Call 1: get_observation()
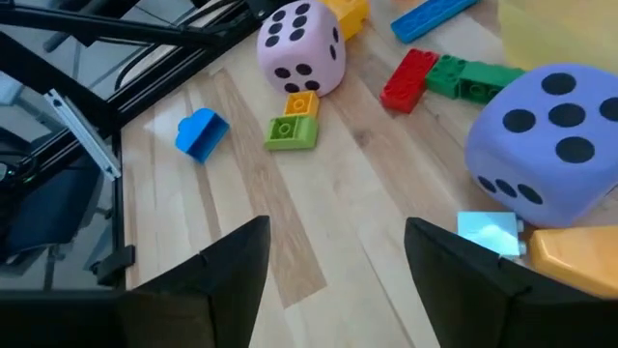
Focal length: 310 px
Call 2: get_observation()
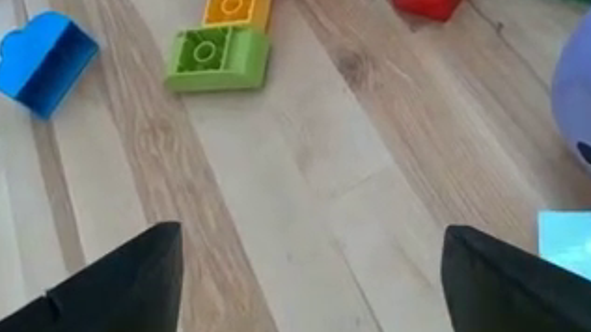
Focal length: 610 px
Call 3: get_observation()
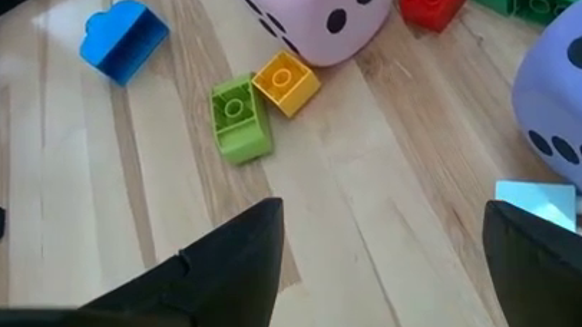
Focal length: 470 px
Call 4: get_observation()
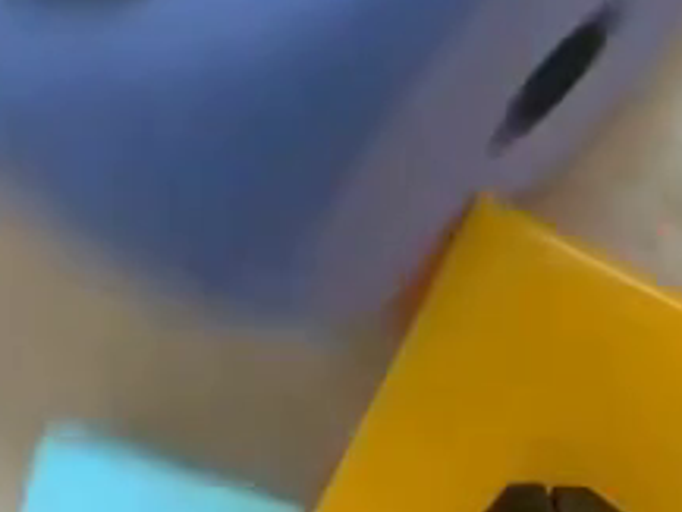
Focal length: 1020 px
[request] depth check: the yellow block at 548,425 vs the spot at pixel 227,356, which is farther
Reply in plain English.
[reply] Of the yellow block at 548,425 and the spot at pixel 227,356, the camera is farther from the spot at pixel 227,356.
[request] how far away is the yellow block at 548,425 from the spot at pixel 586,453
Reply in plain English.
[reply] The spot at pixel 586,453 and the yellow block at 548,425 are 5 millimeters apart.
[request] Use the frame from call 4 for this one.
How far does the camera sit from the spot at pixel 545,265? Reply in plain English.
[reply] The camera sees the spot at pixel 545,265 at a depth of 107 millimeters.
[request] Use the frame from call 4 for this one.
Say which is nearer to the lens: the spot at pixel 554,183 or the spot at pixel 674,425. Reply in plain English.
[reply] When the spot at pixel 554,183 and the spot at pixel 674,425 are compared by distance to the camera, the closer is the spot at pixel 674,425.
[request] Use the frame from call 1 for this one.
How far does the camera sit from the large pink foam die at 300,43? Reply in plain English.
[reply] The depth of the large pink foam die at 300,43 is 309 millimeters.
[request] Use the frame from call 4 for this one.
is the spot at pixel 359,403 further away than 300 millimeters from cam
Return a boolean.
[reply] False
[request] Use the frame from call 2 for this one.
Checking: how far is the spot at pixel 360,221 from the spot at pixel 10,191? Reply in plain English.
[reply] The distance from the spot at pixel 360,221 to the spot at pixel 10,191 is 235 millimeters.
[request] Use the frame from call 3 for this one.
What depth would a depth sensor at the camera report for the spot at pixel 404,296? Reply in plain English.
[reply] The spot at pixel 404,296 has a depth from the camera of 250 millimeters.
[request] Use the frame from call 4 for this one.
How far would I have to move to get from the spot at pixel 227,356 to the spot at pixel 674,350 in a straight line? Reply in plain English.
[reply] Between the spot at pixel 227,356 and the spot at pixel 674,350, the distance is 62 millimeters.
